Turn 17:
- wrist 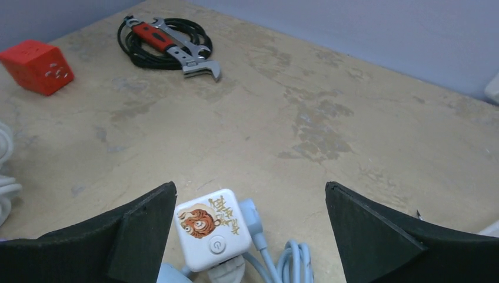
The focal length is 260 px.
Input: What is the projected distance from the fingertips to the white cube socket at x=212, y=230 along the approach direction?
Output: 1.2 centimeters
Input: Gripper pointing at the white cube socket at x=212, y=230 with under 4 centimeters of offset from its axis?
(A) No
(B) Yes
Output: A
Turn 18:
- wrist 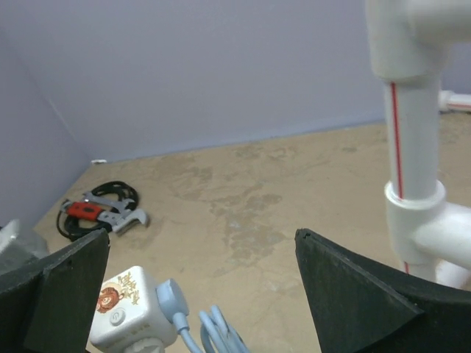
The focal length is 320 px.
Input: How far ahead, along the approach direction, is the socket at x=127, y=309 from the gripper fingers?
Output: 1.9 centimeters
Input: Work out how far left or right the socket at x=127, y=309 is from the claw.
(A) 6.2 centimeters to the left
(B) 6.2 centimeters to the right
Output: A
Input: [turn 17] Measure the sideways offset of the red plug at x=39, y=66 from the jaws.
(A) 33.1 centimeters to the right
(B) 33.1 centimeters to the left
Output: B
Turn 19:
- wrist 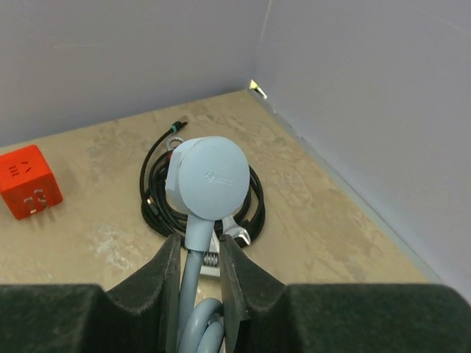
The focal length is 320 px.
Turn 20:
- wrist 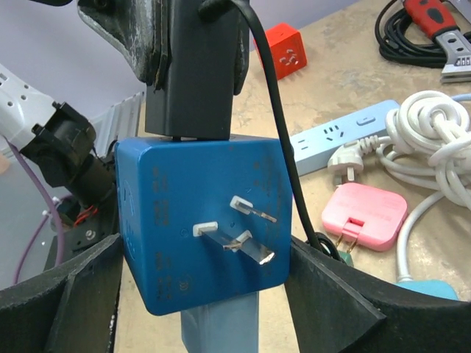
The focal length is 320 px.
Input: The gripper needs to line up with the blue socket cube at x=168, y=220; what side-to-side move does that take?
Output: 1.0 centimeters to the left
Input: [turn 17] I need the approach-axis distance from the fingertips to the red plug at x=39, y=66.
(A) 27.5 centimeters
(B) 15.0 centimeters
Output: A
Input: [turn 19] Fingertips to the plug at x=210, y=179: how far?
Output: 3.1 centimeters
